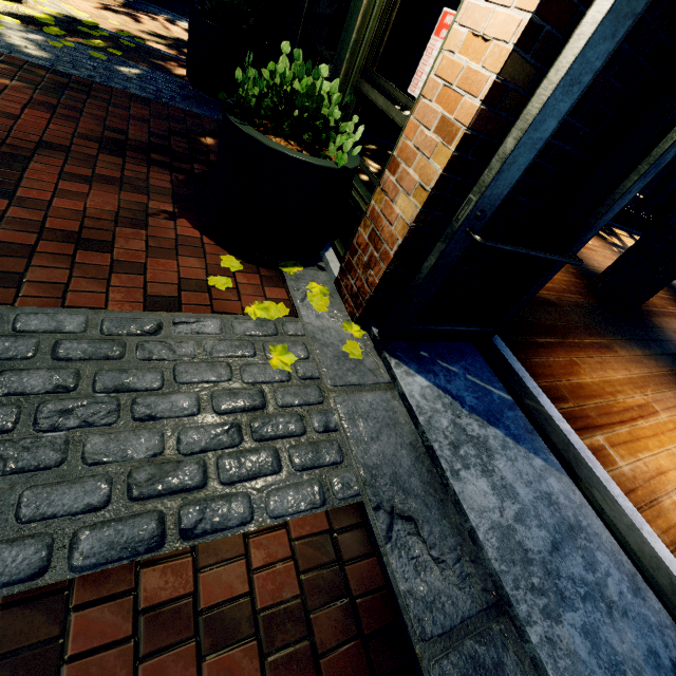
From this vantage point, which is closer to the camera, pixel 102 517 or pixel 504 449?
pixel 102 517

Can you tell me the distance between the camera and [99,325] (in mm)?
1796

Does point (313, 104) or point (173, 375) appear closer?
point (173, 375)

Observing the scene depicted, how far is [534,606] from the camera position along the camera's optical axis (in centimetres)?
158

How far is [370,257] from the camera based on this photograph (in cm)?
242

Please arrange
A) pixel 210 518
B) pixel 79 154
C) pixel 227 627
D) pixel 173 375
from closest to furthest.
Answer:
1. pixel 227 627
2. pixel 210 518
3. pixel 173 375
4. pixel 79 154

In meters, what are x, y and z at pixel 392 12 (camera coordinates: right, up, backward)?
(0.44, 2.65, -2.75)

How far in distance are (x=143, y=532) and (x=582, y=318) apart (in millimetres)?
5171

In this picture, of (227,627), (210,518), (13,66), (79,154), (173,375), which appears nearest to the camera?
(227,627)

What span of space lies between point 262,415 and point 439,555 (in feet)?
3.66

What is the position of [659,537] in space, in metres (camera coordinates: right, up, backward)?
(2.13, -1.32, -2.23)

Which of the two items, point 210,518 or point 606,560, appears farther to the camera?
point 606,560

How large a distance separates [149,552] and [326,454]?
851 mm

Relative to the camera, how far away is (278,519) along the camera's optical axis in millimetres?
1483

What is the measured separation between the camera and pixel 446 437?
209 cm

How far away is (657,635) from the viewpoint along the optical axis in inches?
67.5

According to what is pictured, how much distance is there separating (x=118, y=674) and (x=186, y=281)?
6.32 feet

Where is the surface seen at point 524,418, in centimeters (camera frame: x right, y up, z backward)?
(138, -60, -251)

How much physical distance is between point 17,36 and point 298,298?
4853 millimetres

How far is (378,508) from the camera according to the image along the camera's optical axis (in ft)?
5.54

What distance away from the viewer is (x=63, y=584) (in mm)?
1134

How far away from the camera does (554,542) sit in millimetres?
1861

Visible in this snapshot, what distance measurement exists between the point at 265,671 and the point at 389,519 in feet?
2.48
